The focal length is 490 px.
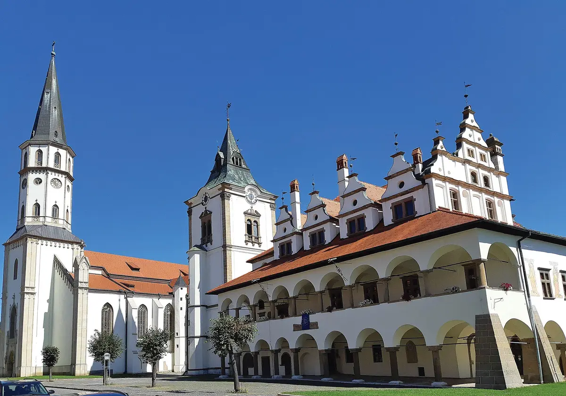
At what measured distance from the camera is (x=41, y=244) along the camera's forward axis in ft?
189

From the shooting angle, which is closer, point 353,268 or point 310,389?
point 310,389

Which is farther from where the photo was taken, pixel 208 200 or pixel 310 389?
pixel 208 200

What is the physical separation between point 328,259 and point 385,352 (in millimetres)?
6832

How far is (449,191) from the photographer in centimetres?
3131

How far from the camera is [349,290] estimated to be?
3014 centimetres

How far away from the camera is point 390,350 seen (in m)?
26.7

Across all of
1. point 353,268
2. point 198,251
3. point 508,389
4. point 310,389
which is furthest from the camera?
point 198,251

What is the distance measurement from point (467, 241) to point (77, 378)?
41.0 m

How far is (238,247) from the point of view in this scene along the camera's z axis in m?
49.4

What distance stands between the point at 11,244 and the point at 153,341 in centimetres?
3284

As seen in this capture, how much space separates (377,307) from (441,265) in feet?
14.6

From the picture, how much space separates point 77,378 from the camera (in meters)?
48.4

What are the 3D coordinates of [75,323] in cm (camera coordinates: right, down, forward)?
(-2278, 1378, 5425)

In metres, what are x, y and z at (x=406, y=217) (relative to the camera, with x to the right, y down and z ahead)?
(7.80, 1.22, 31.11)

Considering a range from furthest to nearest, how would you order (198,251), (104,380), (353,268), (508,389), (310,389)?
(198,251)
(104,380)
(353,268)
(310,389)
(508,389)

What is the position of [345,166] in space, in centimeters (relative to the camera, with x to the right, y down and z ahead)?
(469, -234, 3709)

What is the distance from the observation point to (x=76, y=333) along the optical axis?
5384 centimetres

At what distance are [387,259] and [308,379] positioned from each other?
405 inches

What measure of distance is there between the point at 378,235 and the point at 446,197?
492 centimetres

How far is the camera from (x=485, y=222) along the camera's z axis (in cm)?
2297

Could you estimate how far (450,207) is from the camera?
30.9 meters

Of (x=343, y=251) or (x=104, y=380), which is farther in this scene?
(x=104, y=380)
